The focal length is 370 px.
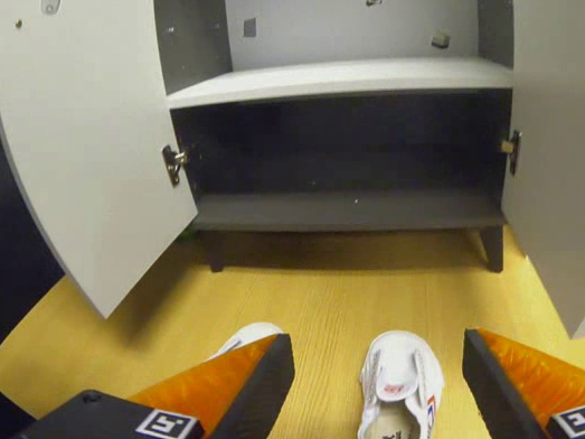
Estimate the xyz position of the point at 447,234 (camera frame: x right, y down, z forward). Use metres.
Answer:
(0.284, 0.037, 0.616)

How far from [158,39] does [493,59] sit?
52.1cm

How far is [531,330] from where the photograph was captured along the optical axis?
38.3cm

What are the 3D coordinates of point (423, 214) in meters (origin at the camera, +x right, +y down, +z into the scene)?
(0.179, -0.006, 0.468)

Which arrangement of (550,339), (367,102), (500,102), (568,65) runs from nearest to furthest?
(568,65)
(550,339)
(500,102)
(367,102)

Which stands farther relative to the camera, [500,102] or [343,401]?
[500,102]

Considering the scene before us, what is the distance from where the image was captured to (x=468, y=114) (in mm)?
649

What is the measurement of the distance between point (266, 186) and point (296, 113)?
9.41 inches

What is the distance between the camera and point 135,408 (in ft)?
0.282

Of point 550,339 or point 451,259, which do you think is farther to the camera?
point 451,259

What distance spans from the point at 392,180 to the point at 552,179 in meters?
0.314

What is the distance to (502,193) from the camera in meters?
0.433

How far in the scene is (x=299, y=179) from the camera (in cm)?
62.2

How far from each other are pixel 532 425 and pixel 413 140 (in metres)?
0.728

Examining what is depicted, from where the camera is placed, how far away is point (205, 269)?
644mm

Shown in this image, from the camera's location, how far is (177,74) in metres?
0.486

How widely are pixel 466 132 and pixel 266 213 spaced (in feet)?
1.541

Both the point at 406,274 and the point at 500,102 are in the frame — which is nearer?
the point at 500,102

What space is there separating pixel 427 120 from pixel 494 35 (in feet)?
0.908

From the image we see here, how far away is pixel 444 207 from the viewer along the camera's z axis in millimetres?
472

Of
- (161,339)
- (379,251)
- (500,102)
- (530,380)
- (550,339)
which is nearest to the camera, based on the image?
(530,380)

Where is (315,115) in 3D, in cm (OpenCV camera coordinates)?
(4.6, -25.1, 74.0)

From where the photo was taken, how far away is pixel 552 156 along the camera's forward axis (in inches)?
10.41
